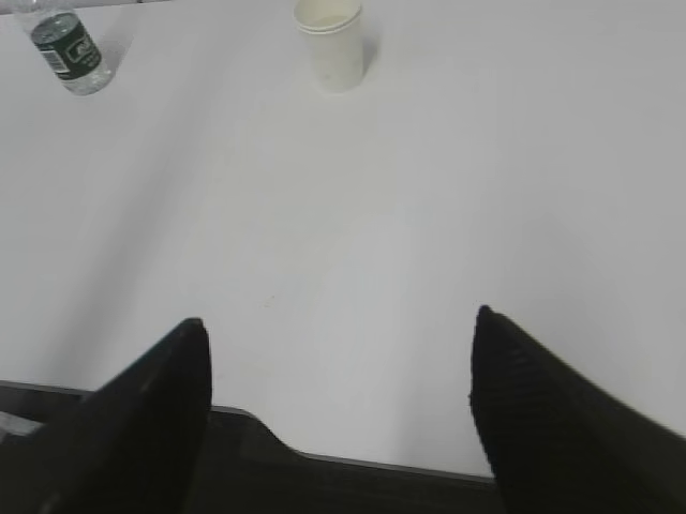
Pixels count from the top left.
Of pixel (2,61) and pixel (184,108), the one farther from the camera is pixel (2,61).
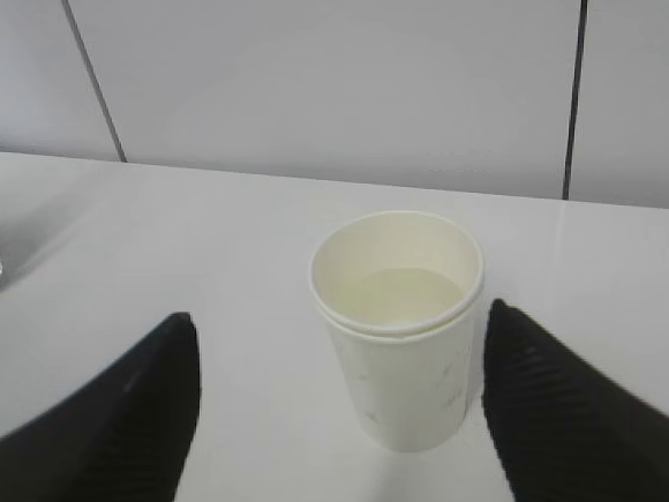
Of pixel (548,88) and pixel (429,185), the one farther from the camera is pixel (429,185).
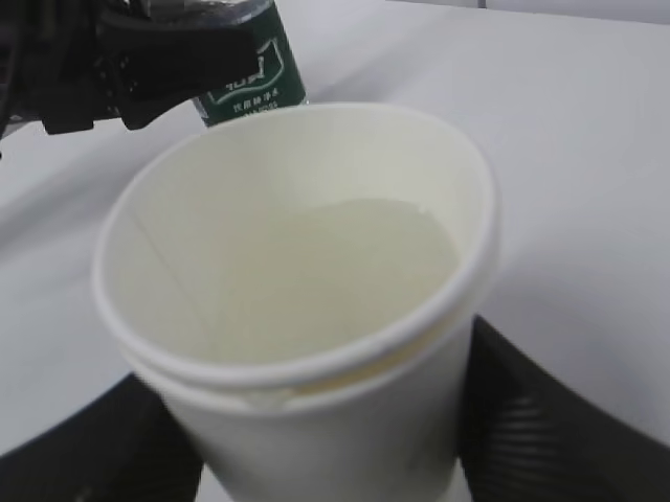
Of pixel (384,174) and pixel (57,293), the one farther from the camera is pixel (57,293).
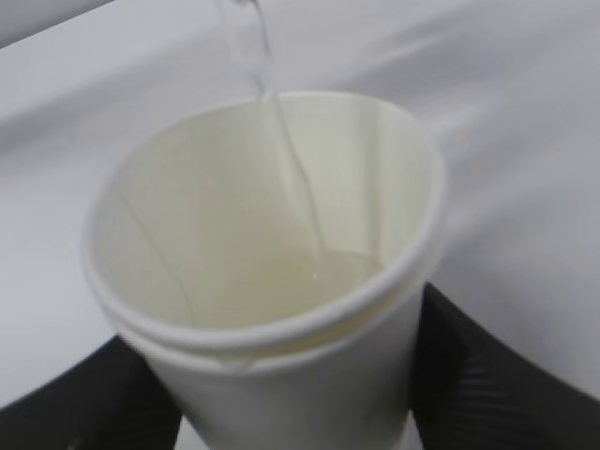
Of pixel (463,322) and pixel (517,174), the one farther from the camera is pixel (517,174).
